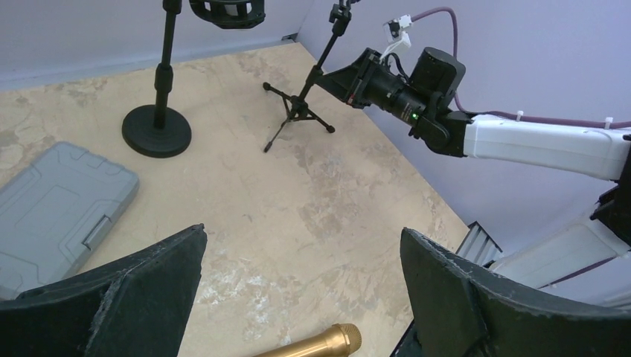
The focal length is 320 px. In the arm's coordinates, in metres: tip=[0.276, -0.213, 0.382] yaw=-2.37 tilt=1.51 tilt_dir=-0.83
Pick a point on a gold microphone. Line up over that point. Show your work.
Gold microphone: at (335, 342)
Where the gripper would land: below the picture
Error right in the picture ~ 0.188 m
Error up in the picture ~ 0.027 m
Picture right, in the arm's axes = (cos(yaw), sin(yaw)) = (cos(-2.37), sin(-2.37)) = (-0.717, -0.697)
Picture up, in the arm's axes = (-sin(yaw), cos(yaw)) = (0.697, -0.717)
Move = error right * picture right + error up * picture up = 0.188 * (-0.717, -0.697) + 0.027 * (0.697, -0.717) = (-0.116, -0.150) m
Goal = tip + move = (0.276, -0.213) + (-0.116, -0.150) = (0.160, -0.363) m
Length of the move = sqrt((-0.116)**2 + (-0.150)**2) = 0.190 m
Lined up before the move (within 0.02 m)? 0.190 >= 0.02, so no
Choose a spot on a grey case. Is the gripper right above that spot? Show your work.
Grey case: at (68, 196)
Where the gripper would land: below the picture
Error right in the picture ~ -0.198 m
Error up in the picture ~ 0.161 m
Picture right, in the arm's axes = (cos(yaw), sin(yaw)) = (cos(-2.37), sin(-2.37)) = (-0.717, -0.697)
Picture up, in the arm's axes = (-sin(yaw), cos(yaw)) = (0.697, -0.717)
Move = error right * picture right + error up * picture up = -0.198 * (-0.717, -0.697) + 0.161 * (0.697, -0.717) = (0.254, 0.023) m
Goal = tip + move = (0.276, -0.213) + (0.254, 0.023) = (0.530, -0.190) m
Length of the move = sqrt(0.254**2 + 0.023**2) = 0.255 m
Lined up (within 0.02 m)? 0.255 >= 0.02, so no
